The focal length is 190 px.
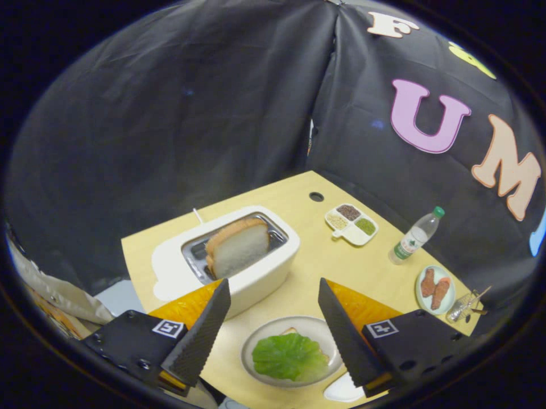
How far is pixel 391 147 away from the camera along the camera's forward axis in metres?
0.579

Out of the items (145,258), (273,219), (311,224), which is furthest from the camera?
(311,224)

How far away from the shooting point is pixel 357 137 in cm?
67.0

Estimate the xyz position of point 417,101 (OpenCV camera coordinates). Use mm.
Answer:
(496, -426, 397)

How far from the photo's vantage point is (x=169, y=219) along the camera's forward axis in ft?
2.373

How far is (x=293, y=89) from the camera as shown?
611mm

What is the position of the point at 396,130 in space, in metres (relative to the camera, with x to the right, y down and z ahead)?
(0.452, -0.326, 0.532)

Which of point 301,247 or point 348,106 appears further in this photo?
point 348,106

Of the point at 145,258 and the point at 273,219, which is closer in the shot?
the point at 273,219

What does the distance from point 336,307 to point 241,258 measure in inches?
6.54

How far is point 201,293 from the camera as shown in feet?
0.355

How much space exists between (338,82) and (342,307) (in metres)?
0.861

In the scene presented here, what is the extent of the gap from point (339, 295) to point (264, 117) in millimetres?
744

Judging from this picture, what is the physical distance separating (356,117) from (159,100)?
0.733m

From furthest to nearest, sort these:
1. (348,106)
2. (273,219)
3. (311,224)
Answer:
1. (348,106)
2. (311,224)
3. (273,219)

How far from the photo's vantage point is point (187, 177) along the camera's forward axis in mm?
670

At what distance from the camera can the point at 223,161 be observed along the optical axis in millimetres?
714

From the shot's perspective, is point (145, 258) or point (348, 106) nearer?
point (145, 258)

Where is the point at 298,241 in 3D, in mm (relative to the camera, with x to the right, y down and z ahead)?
(37, 63, 270)

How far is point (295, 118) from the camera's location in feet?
2.308

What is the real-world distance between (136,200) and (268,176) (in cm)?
59.1

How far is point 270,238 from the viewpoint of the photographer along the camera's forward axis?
0.268 metres

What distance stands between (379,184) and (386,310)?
731mm
